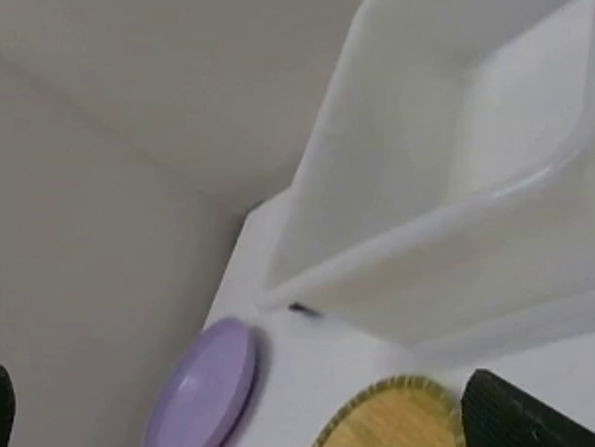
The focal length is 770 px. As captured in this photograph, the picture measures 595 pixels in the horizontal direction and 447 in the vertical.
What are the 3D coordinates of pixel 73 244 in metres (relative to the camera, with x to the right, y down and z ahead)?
(-0.298, 0.028, 1.011)

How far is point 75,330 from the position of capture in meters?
0.971

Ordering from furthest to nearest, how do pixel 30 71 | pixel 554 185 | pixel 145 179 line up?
1. pixel 145 179
2. pixel 30 71
3. pixel 554 185

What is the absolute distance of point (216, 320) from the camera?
997 millimetres

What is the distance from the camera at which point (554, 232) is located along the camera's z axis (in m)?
0.429

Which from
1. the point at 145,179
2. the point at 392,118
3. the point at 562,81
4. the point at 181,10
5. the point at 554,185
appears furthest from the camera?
the point at 145,179

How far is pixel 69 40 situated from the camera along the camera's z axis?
3.183 feet

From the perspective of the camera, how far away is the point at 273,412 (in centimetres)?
72.9

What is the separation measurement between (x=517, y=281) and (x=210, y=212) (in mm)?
723

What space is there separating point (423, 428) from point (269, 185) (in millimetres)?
619

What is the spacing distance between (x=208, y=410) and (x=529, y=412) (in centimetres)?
76.2

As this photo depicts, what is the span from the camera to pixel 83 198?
3.418ft

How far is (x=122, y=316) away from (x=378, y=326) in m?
0.530

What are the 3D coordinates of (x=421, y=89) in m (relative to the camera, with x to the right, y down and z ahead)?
(0.122, -0.131, 0.775)

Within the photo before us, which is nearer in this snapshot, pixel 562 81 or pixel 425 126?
pixel 562 81

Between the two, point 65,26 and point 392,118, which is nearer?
point 392,118

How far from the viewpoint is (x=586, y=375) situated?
1.494ft

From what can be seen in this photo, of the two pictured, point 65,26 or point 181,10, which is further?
point 65,26

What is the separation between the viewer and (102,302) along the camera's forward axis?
100.5 centimetres

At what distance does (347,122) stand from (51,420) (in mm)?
517

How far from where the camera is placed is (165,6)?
88.7 centimetres

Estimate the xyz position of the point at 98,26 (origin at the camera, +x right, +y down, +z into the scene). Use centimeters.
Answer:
(-24.1, -23.6, 93.8)

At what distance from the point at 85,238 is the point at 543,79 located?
62.1cm
